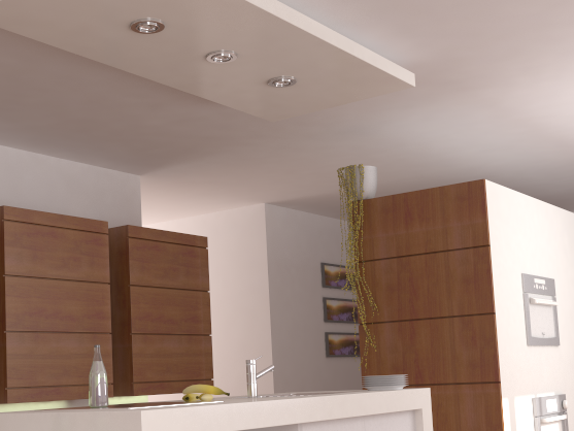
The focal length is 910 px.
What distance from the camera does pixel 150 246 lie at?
656 centimetres

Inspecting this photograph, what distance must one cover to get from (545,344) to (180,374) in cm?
255

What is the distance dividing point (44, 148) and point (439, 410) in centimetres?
311

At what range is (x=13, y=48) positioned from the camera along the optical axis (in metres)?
4.35

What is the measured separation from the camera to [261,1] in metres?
3.75

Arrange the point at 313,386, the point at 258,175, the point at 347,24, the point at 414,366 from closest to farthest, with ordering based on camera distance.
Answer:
the point at 347,24, the point at 414,366, the point at 258,175, the point at 313,386

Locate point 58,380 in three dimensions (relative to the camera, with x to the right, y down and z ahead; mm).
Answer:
(-1442, 1041, 5628)

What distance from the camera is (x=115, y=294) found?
20.9ft

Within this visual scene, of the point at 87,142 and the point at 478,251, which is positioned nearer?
the point at 478,251

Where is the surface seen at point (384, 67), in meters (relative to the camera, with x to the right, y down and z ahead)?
(0.48, -0.72, 4.62)

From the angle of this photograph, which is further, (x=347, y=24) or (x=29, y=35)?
(x=347, y=24)

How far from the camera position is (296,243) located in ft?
29.2

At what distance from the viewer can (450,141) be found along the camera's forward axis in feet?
21.9

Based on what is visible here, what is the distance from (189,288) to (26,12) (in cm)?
352

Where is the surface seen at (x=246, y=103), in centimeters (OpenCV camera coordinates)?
(-22, -60, 499)

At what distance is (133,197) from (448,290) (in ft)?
8.74

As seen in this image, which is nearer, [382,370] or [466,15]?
[466,15]

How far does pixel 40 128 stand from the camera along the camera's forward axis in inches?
223

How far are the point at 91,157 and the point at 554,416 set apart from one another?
3609 mm

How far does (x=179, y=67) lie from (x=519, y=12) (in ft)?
5.21

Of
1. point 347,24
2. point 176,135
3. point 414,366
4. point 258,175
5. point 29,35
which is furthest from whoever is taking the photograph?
point 258,175

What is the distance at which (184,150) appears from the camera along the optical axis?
6428 mm

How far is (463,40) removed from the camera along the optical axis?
467 cm
